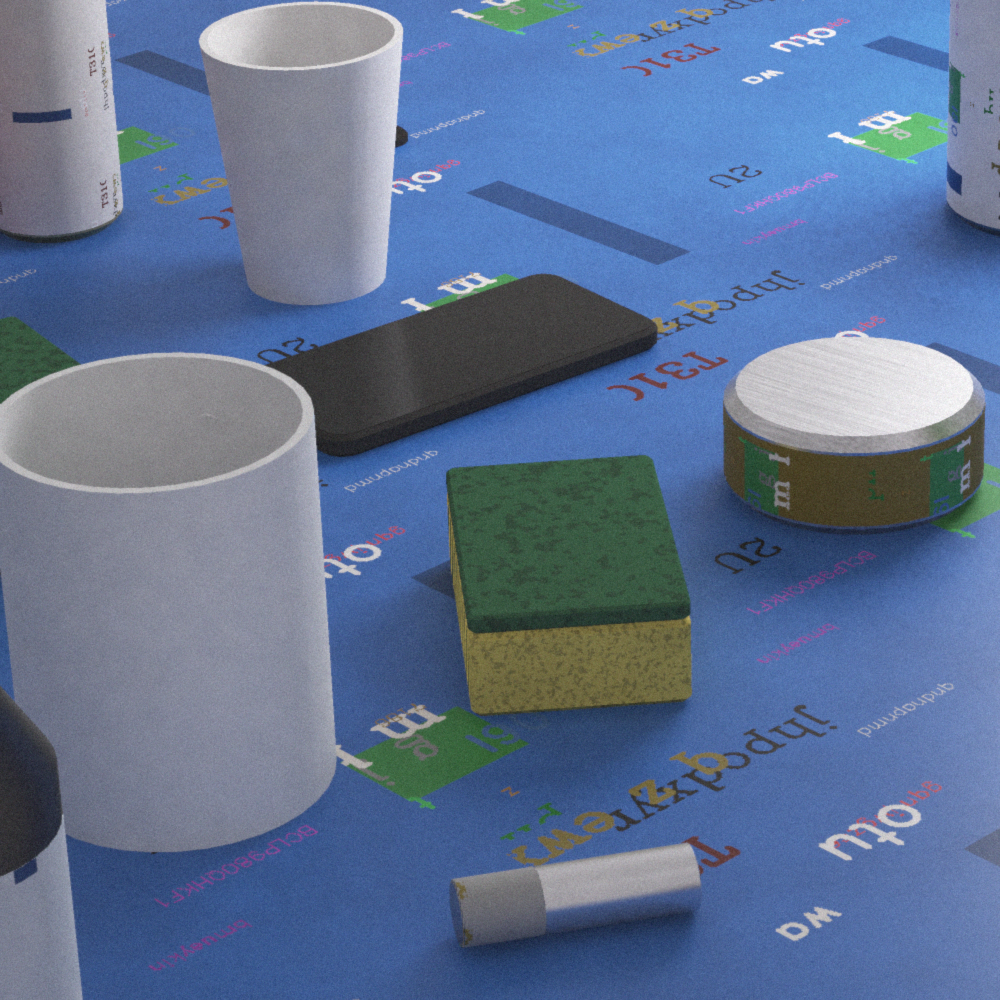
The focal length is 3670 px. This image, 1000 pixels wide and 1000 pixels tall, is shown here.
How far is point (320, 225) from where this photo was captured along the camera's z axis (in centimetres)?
133.8

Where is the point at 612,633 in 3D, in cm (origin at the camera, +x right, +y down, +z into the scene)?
(3.3, 3.9, 106.9)

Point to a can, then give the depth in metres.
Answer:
(854,435), 1.160 metres

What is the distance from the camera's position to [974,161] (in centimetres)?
138.1

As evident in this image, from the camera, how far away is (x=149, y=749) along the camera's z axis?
1004 millimetres

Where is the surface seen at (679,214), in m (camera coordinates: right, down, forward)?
(0.070, -0.111, 1.422)

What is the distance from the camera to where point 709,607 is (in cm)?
113.5

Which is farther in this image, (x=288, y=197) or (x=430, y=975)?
(x=288, y=197)

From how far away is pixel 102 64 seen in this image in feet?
4.594

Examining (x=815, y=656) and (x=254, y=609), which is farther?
(x=815, y=656)

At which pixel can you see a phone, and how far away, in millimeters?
[460, 360], 1287 millimeters

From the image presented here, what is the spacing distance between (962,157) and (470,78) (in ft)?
0.870

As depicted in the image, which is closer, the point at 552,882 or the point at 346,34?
the point at 552,882

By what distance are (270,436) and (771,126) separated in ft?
1.676

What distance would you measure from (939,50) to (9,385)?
20.96 inches

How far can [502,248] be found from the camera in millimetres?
1398

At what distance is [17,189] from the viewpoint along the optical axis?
140.7 cm

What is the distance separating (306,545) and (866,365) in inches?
10.63

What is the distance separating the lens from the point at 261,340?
132.9cm
